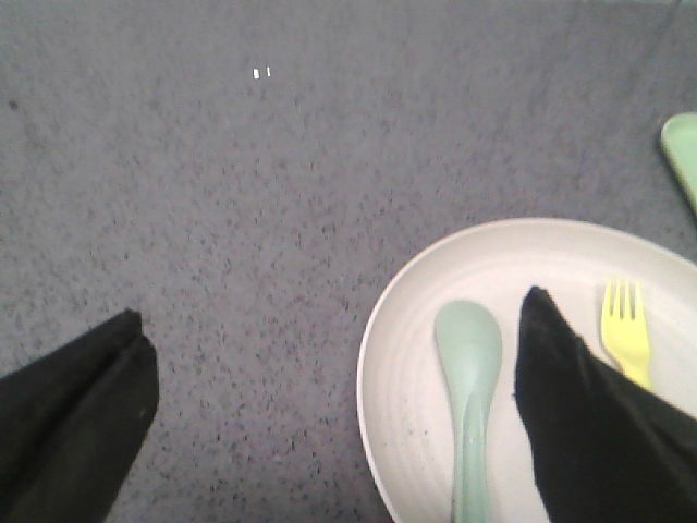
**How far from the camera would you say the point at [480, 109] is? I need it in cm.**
45.0cm

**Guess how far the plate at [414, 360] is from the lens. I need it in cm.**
29.6cm

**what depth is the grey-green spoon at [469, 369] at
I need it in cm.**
28.2cm

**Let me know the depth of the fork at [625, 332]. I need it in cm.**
30.2cm

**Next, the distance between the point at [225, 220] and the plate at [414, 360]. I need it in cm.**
15.9cm

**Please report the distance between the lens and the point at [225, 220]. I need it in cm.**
36.4cm

